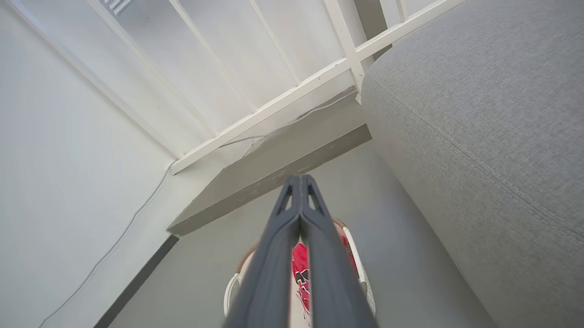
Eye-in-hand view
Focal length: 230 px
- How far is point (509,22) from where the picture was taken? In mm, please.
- approx. 276 millimeters
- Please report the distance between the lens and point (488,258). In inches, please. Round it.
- approx. 8 inches
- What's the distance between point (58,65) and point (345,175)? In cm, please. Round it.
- approx. 102 centimeters
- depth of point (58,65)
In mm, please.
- approx. 698 millimeters
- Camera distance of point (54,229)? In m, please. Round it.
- approx. 0.74 meters
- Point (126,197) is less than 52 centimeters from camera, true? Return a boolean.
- false
